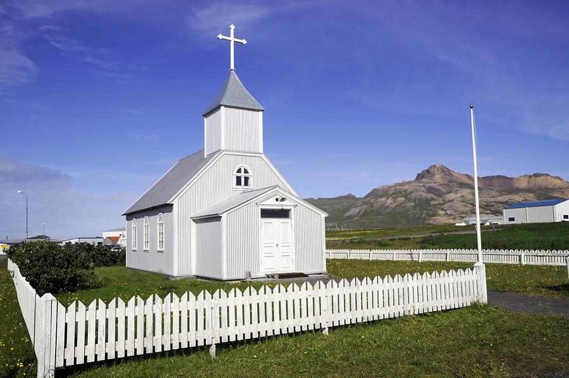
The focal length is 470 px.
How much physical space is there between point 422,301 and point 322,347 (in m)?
3.95

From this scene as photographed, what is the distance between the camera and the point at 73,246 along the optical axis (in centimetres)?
2711

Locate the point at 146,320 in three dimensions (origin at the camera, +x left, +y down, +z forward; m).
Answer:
(2.37, 2.26, 8.08)

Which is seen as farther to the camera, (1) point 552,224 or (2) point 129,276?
(1) point 552,224

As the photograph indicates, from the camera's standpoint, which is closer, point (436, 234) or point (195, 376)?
point (195, 376)

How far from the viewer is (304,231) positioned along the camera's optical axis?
22172mm

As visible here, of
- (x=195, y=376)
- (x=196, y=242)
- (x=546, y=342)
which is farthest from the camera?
(x=196, y=242)

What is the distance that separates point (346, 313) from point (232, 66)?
18.6 meters

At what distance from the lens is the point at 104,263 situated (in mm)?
33219

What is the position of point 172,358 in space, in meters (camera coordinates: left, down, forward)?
(1.95, 2.95, 8.24)

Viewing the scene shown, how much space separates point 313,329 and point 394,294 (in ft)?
7.98

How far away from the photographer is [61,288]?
17.1m

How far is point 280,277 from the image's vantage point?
20.8m

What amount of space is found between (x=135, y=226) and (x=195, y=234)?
7.93 m

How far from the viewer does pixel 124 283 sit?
1934cm

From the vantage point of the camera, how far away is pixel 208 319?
341 inches

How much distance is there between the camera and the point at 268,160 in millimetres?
25016

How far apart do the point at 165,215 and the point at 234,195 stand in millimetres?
3586

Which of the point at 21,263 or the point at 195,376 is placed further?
the point at 21,263

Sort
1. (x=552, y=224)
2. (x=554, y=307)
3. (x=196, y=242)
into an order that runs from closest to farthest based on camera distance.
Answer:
(x=554, y=307) → (x=196, y=242) → (x=552, y=224)

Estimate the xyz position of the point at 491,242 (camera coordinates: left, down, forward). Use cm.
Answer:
(-1624, 419, 3700)

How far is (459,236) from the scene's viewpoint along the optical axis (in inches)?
1895

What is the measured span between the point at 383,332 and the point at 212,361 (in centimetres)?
373
